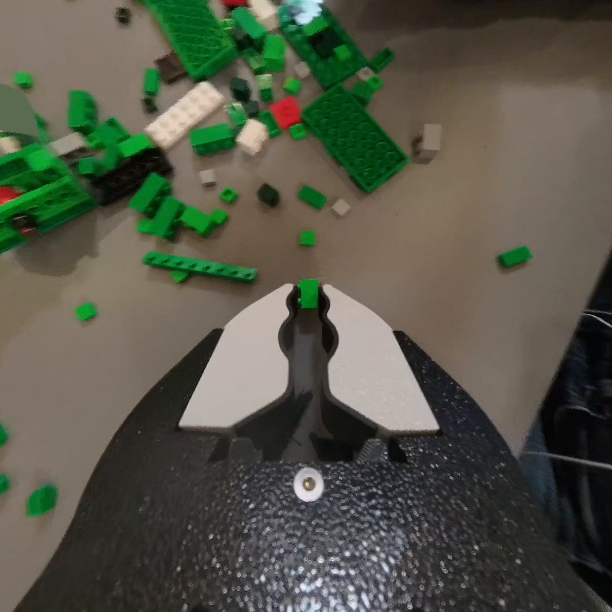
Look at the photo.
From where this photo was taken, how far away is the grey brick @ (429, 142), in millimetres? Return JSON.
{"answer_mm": 150}
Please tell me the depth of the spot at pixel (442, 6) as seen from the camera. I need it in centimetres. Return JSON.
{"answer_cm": 16.9}
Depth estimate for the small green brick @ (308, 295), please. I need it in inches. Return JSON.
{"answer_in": 5.4}
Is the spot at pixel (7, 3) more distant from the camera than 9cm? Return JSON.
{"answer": true}
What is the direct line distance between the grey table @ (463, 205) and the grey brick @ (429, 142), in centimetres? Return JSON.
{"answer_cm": 4.2}
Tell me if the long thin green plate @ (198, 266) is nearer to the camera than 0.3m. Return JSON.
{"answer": true}
